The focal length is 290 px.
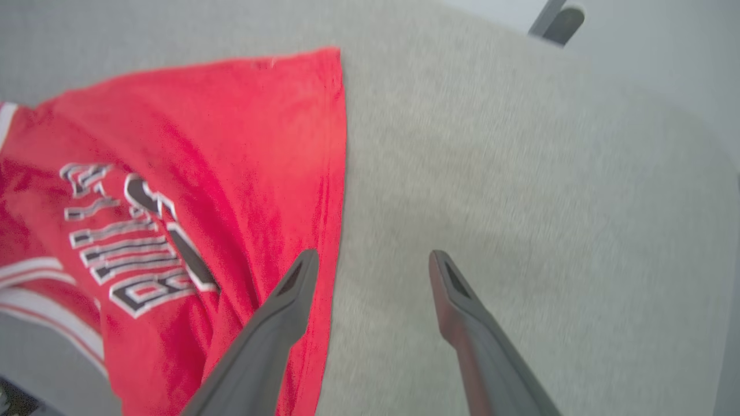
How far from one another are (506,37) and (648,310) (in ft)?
0.934

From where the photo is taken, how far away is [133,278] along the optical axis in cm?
19.1

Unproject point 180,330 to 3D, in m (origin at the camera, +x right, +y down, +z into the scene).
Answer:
(-0.123, 0.080, 0.184)

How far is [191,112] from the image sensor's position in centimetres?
23.7

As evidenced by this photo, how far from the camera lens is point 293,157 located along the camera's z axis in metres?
0.234

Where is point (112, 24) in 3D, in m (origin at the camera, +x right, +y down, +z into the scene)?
(-0.245, -0.176, 0.260)

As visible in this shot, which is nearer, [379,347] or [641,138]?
[379,347]

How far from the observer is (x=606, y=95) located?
28.2 cm

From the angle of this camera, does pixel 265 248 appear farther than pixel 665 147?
No

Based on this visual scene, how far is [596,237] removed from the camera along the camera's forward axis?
23.9 cm

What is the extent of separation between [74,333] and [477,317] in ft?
0.968

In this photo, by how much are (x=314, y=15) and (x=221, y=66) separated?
0.104m

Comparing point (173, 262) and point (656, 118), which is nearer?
point (173, 262)

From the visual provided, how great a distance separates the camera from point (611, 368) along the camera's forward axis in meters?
0.216

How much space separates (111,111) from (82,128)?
2.6 centimetres

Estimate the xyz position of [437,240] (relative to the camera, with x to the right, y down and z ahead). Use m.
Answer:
(0.054, 0.025, 0.226)

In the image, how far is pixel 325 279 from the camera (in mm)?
211

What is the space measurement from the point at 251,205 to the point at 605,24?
0.574 m

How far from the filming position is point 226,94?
0.245m

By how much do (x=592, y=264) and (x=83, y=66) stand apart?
47.9cm

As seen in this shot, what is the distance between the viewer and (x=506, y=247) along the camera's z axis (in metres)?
0.230
